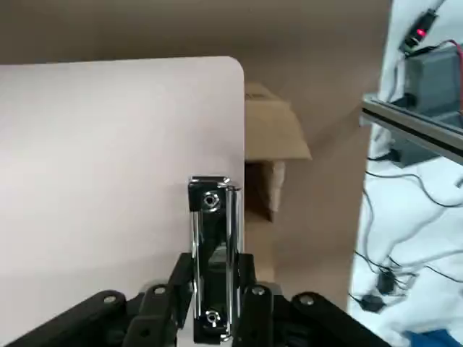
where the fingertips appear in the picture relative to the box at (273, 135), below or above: below
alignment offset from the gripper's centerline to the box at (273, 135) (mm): right: 60 and up: 78
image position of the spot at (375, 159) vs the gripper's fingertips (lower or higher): higher
